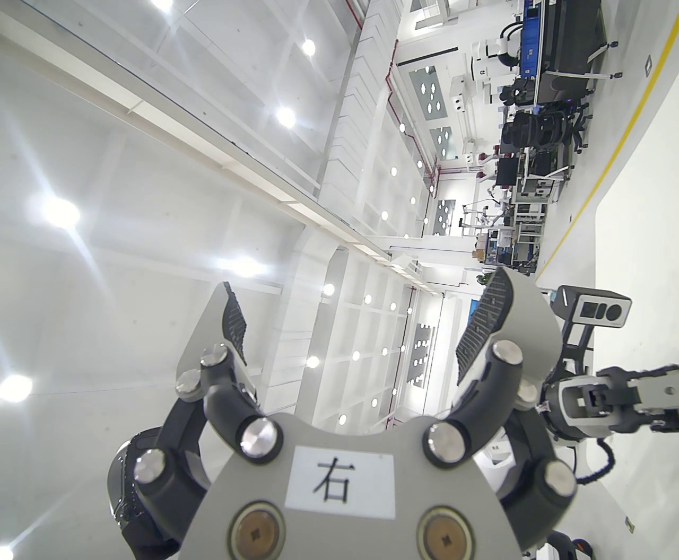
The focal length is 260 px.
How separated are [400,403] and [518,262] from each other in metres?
4.867

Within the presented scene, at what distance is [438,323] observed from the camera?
720.8 cm

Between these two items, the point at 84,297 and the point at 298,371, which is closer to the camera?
the point at 84,297

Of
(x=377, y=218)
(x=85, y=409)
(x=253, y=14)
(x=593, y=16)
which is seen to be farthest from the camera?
(x=377, y=218)

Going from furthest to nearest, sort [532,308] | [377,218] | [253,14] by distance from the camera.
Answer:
1. [377,218]
2. [253,14]
3. [532,308]

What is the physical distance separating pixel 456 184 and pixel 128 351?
798.6 cm

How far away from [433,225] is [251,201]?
5609mm

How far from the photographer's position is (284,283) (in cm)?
389.5

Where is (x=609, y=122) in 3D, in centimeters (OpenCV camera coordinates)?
(274.6, -145.2, 235.0)

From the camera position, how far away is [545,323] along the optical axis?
8.7cm

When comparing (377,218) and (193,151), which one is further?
(377,218)

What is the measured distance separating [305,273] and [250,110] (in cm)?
236.2

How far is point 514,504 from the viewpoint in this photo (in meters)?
0.060

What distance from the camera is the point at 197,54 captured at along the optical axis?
2575 mm

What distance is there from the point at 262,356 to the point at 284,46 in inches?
173.97

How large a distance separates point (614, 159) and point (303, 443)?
3524 millimetres

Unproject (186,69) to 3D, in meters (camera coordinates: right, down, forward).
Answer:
(-1.613, -2.052, 2.514)

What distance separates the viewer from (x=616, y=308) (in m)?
0.259

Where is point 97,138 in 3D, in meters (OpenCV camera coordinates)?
(-2.198, -1.142, 2.111)

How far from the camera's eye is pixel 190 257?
9.314 feet

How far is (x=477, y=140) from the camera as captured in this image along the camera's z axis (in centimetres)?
640.1

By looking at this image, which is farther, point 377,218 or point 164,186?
point 377,218

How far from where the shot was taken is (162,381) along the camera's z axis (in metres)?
2.695
